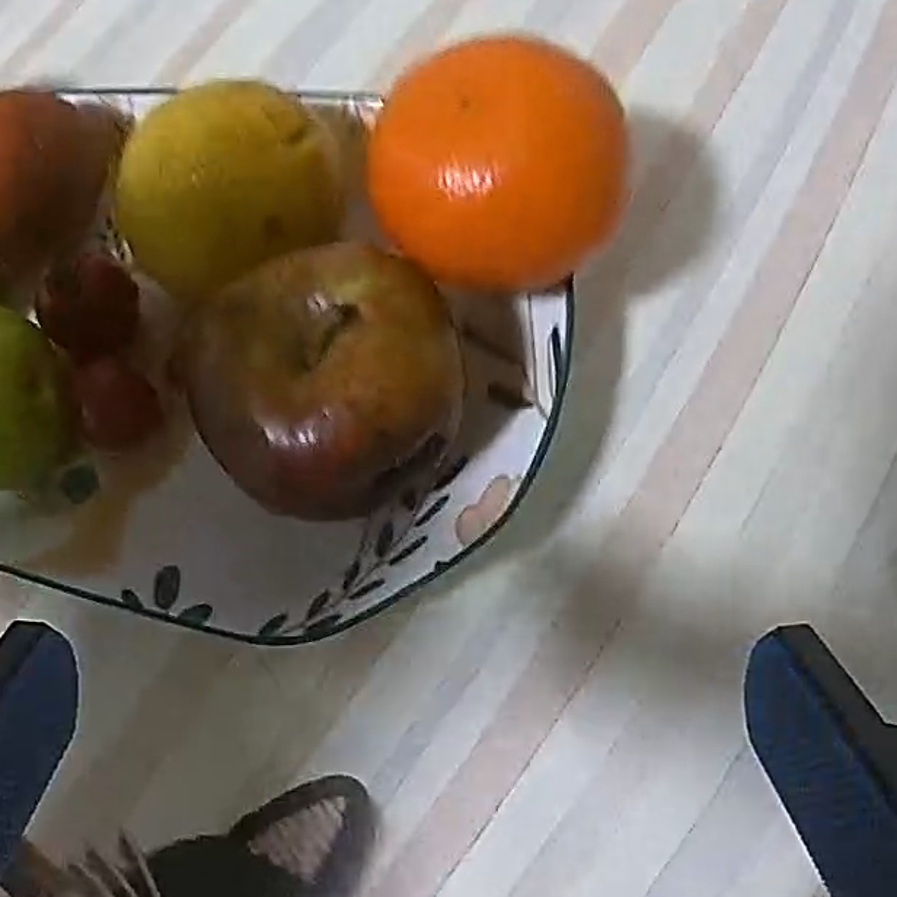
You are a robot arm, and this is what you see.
1. Could a parallel gripper set to 0.14 meters close around the orange fruit at [498, 141]?
A: No
B: Yes
B
2. closer one? the orange fruit at [498, 141] / the brown fruit at [21, 168]
A: the orange fruit
B: the brown fruit
A
3. How far would I have to move to get from the brown fruit at [21, 168] to the small red tomato at [118, 404] in a straight line?
A: 0.134 meters
B: 0.079 meters
B
